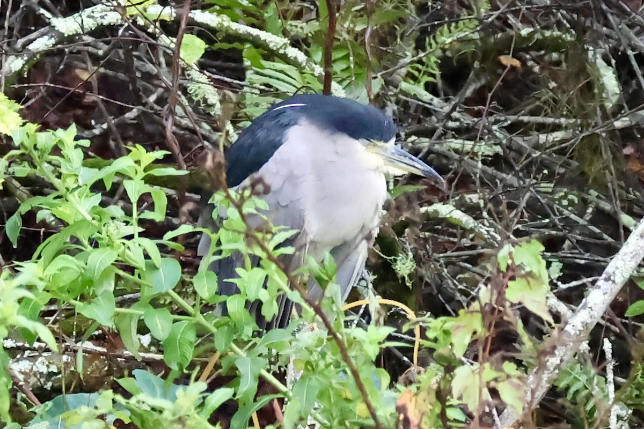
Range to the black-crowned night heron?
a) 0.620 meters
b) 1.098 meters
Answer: b
